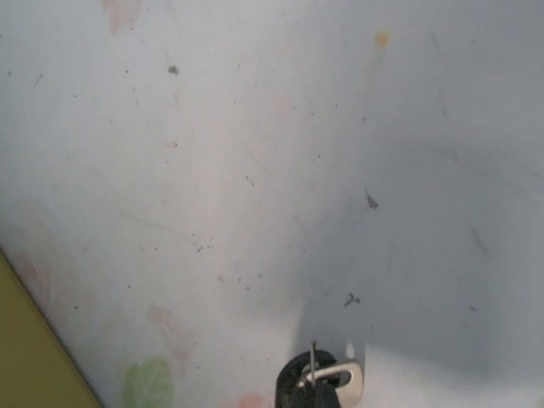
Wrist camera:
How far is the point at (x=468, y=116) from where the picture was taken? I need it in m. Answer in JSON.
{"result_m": 0.089}

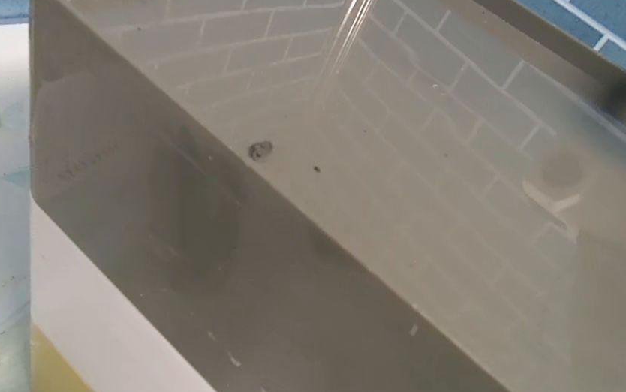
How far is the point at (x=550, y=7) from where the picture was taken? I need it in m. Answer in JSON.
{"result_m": 0.682}

